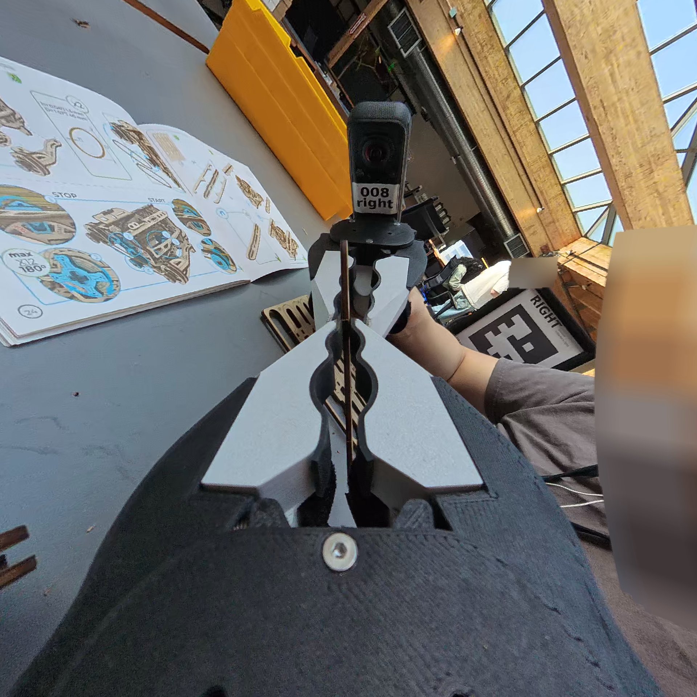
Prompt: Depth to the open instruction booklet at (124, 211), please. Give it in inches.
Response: Around 6.6 inches.

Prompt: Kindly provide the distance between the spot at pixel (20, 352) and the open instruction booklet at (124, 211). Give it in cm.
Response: Roughly 10.0 centimetres.

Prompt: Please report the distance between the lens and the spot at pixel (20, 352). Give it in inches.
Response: I'd estimate 4.2 inches.

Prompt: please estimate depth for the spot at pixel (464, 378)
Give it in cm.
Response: The depth is 49.8 centimetres.

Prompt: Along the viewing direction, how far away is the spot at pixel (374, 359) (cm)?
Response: About 10.4 centimetres from the camera.

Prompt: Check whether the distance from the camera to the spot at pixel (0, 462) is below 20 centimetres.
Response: yes

